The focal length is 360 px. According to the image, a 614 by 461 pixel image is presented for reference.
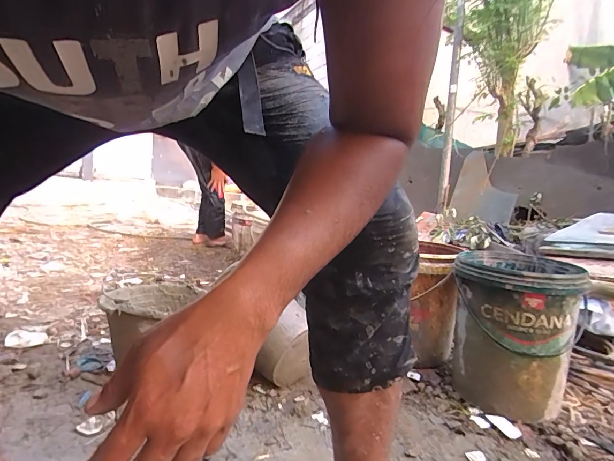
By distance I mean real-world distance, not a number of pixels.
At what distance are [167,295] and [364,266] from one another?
2.887ft

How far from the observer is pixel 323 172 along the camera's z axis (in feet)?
1.09

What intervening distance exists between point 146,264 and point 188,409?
1.97 meters

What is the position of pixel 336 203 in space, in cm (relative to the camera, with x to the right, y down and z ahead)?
(2.6, -2.3, 31.4)

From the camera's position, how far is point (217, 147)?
1.589 ft

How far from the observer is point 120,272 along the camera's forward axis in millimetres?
1855

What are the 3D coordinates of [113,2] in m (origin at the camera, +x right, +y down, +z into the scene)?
(-0.094, -0.111, 0.175)

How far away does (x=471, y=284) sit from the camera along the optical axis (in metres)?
0.92

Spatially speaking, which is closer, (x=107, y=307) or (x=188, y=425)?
(x=188, y=425)

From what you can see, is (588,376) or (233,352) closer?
(233,352)

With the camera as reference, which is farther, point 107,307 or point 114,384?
point 107,307

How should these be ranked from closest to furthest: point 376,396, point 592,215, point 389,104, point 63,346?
point 389,104 < point 376,396 < point 63,346 < point 592,215

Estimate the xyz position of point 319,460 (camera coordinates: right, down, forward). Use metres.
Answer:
(0.024, 0.454, 0.712)

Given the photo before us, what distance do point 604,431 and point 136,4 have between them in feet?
4.05

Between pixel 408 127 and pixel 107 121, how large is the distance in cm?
26.5

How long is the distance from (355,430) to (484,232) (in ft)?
7.61

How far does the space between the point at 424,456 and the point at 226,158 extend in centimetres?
71.8

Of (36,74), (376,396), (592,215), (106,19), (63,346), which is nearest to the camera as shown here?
(106,19)

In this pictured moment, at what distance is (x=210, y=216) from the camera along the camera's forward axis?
2543 millimetres

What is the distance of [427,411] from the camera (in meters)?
0.91

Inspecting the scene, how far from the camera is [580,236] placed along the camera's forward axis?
1.97 m

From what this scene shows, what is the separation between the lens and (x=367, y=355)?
431 millimetres

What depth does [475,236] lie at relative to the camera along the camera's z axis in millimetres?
2517
